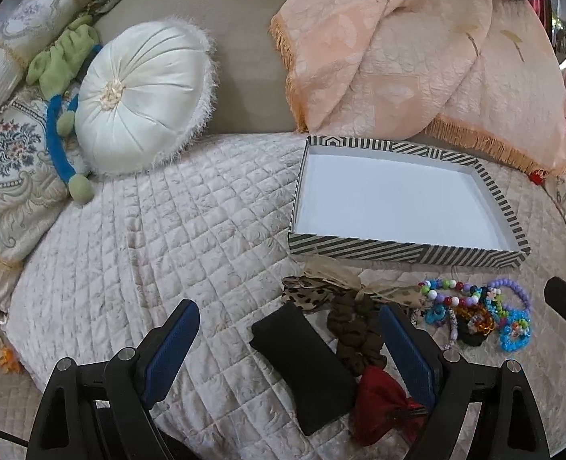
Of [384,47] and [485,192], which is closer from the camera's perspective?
[485,192]

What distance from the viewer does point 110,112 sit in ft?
1.261

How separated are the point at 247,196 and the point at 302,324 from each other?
22.4 centimetres

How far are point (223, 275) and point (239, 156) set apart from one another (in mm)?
263

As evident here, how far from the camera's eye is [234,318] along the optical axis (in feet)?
0.745

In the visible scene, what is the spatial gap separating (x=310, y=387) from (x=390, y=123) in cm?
46.7

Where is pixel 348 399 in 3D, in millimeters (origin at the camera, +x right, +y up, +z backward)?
(46, -120, -141)

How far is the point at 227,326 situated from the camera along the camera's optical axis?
0.723 feet

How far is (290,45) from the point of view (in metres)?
0.400

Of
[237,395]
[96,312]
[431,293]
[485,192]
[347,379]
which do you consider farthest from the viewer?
[485,192]

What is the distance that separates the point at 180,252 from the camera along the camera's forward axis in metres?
0.296

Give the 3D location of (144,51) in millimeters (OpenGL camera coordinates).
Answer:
(-278, 360, -341)

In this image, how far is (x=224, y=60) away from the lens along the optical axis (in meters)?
0.451

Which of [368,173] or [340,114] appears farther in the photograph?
[340,114]

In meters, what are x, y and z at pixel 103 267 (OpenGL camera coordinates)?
(-0.257, -0.049, -0.284)

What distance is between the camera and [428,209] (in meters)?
0.311

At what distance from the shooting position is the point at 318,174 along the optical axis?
378 mm

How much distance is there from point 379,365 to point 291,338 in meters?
0.072

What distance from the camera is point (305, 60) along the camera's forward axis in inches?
14.99

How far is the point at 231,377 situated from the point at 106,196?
1.439 ft

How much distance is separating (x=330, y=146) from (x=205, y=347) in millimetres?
357

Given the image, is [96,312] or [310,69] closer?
[96,312]

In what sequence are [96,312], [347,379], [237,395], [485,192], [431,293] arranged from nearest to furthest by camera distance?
[347,379] < [237,395] < [431,293] < [96,312] < [485,192]
